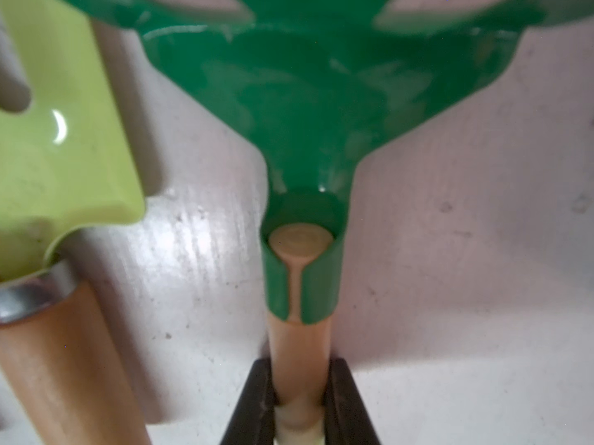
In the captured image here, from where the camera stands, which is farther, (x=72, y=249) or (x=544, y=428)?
(x=544, y=428)

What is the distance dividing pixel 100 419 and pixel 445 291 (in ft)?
0.371

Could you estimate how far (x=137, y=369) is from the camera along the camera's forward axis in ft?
0.346

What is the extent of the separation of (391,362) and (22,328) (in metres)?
0.108

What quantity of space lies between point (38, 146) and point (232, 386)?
0.305ft

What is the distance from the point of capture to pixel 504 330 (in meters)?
0.088

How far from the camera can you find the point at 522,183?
6.7cm

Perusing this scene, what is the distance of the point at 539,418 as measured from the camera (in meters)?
0.107

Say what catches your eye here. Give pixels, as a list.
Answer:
- hand rake [320,90]

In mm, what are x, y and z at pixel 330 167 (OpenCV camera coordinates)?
(8, -12, 65)

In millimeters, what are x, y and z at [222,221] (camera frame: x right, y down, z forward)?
(-20, 0, 77)

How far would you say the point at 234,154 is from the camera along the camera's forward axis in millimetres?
68

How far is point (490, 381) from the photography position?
0.325ft

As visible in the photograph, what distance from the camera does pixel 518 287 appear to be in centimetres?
8.1

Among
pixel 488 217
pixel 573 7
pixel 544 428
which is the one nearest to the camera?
pixel 573 7

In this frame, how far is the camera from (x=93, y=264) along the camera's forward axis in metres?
0.085

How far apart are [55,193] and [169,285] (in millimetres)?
36

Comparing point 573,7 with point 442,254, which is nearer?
point 573,7
